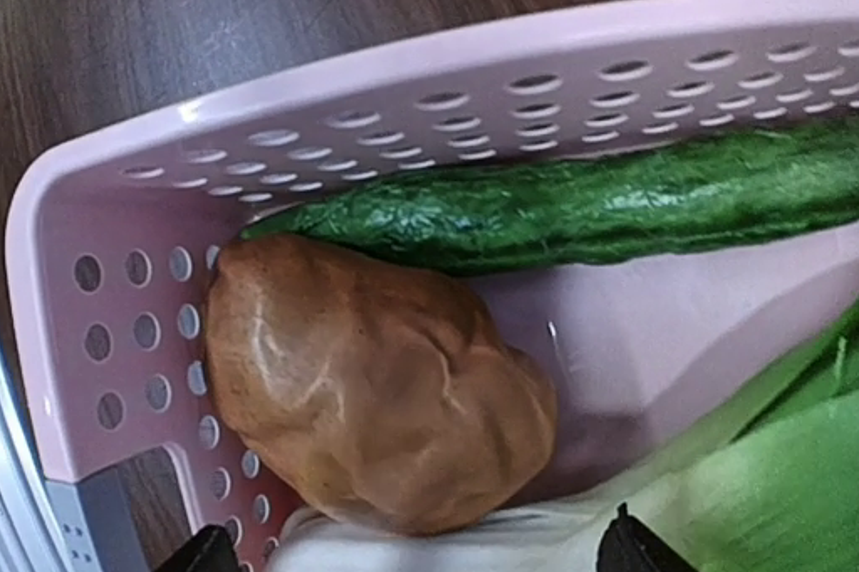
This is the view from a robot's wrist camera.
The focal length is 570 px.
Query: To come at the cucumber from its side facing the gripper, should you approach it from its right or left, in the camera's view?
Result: Left
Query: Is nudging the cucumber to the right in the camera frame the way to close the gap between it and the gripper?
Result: No
